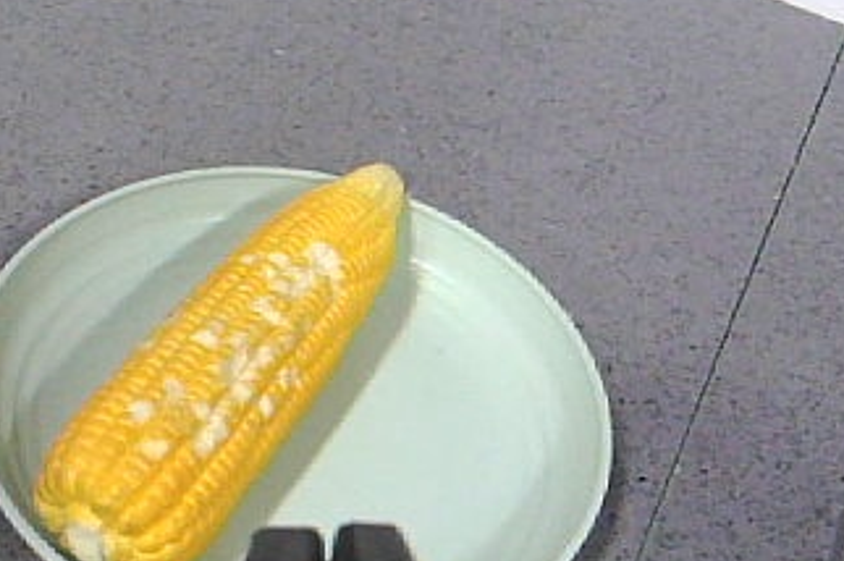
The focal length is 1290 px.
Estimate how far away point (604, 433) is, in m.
0.400
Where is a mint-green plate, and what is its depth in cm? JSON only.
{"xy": [457, 428], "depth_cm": 42.2}
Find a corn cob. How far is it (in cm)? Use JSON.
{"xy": [166, 444], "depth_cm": 34.2}
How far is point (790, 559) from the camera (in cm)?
41.3
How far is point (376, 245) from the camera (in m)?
0.422
